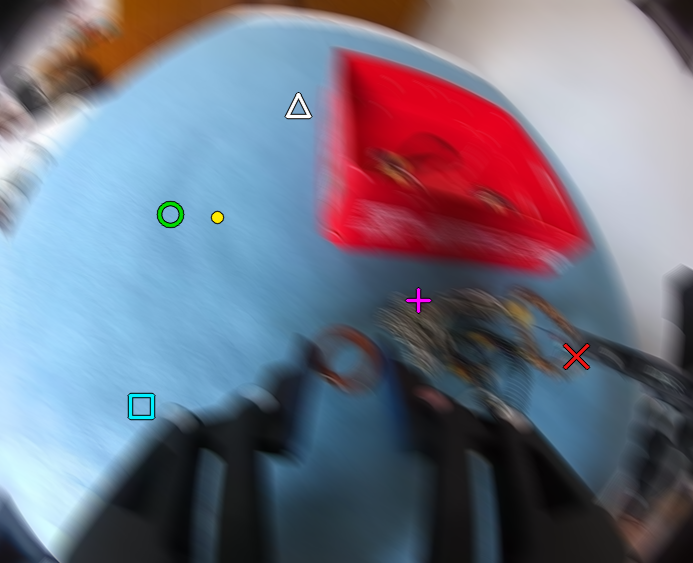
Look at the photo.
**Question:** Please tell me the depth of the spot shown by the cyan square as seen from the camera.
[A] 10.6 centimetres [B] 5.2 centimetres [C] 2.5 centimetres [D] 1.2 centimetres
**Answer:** [A]

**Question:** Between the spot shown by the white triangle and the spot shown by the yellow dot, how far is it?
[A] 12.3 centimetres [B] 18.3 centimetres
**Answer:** [B]

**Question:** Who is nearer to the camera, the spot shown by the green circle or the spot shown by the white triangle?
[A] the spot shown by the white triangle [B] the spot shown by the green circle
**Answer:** [B]

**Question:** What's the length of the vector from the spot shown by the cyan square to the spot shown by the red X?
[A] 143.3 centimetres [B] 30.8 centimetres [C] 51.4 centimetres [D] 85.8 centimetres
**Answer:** [B]

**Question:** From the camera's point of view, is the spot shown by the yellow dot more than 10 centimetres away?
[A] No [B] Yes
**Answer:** [B]

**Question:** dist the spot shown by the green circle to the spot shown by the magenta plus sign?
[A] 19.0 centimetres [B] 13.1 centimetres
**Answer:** [A]

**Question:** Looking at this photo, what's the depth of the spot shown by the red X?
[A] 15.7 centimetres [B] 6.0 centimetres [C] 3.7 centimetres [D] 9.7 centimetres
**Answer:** [A]

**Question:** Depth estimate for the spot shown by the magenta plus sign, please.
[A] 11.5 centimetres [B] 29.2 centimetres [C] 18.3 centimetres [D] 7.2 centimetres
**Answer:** [C]

